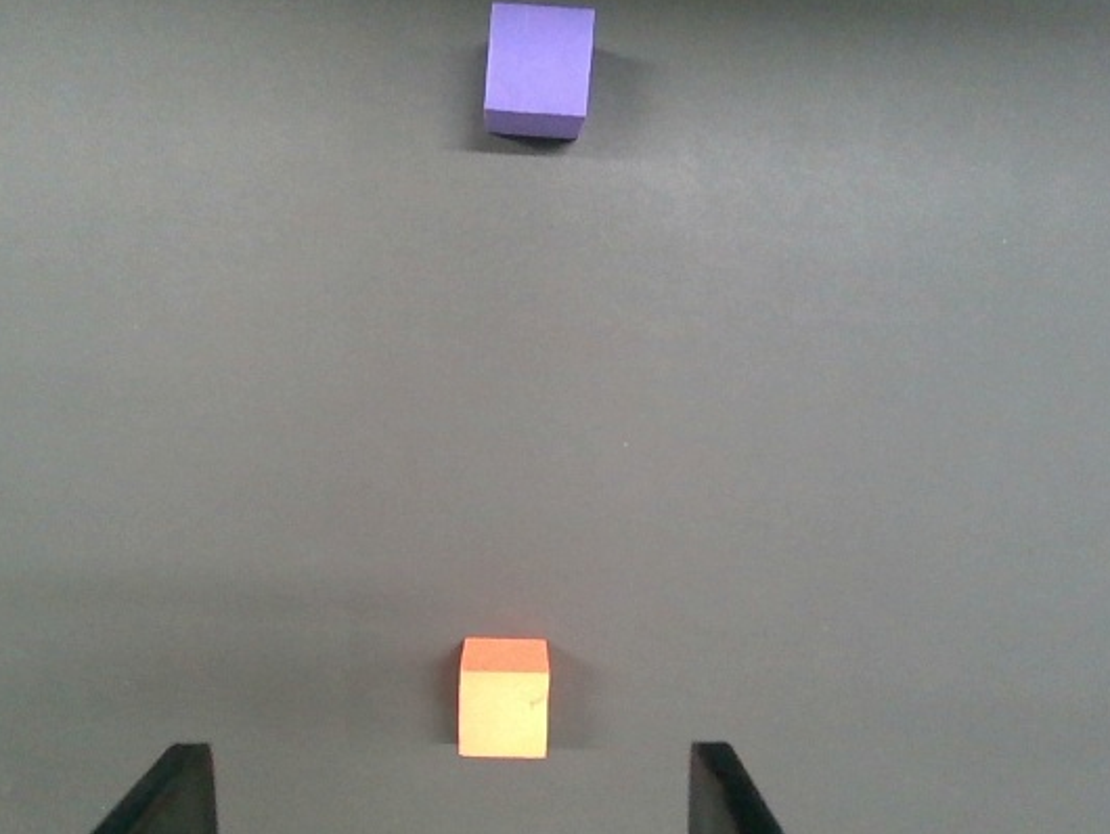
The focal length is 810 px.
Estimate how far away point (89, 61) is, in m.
0.537
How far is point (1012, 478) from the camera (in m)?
0.567
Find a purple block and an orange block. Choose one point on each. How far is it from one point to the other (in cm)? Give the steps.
Purple block: at (539, 70), depth ~ 47.7 cm
Orange block: at (503, 700), depth ~ 54.5 cm
Difference in the image plane ~ 39.1 cm
Depth difference = 54.5 - 47.7 = 6.8 cm
Straight-line distance = sqrt(difference in the image plane**2 + depth difference**2) = sqrt(39.1**2 + 6.8**2) = 39.7 cm
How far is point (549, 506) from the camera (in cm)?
58.1
